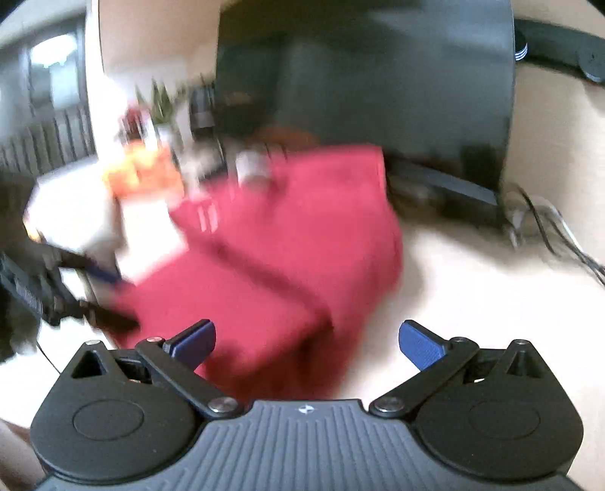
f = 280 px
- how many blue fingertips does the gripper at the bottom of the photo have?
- the gripper has two blue fingertips.
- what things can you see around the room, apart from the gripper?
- red cloth, black screen, plant, cables, orange item
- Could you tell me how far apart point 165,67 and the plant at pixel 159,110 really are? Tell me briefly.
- I'd say 55cm.
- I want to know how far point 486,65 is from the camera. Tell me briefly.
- Roughly 21cm from the viewpoint.
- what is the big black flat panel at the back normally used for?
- watching or displaying video
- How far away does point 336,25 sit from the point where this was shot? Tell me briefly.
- Close to 33cm.
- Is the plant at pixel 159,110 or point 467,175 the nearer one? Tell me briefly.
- Point 467,175, it seems.
